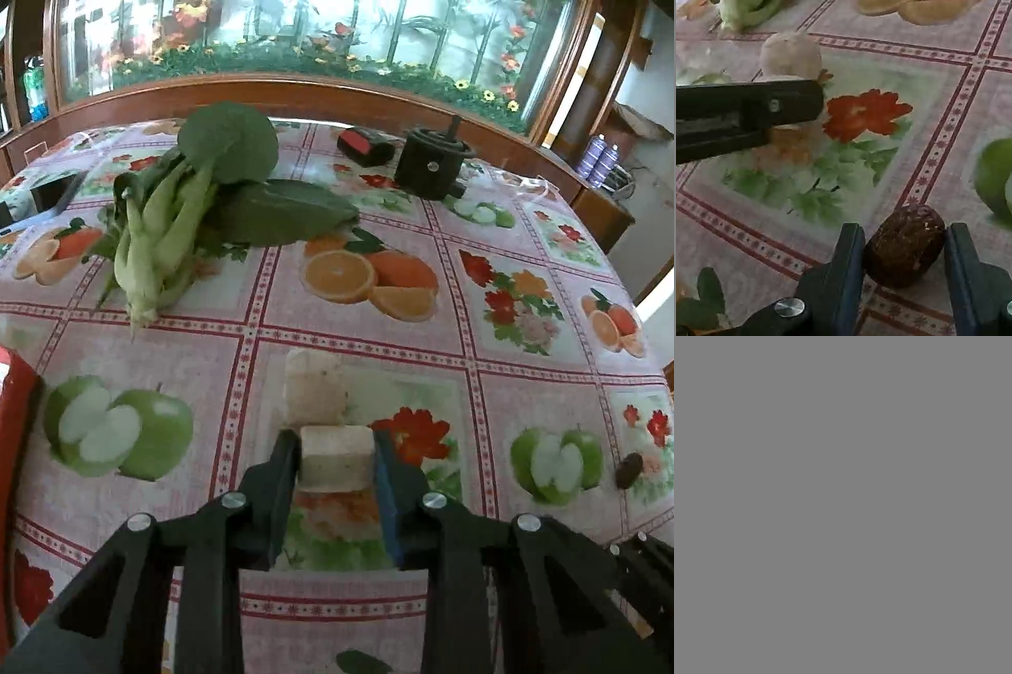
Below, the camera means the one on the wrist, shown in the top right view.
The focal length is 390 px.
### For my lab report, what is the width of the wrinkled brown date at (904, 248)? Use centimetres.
I'd put it at 2.0 cm.

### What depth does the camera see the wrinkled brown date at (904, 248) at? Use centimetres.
Somewhere near 11.0 cm.

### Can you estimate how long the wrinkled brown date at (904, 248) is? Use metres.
About 0.029 m.

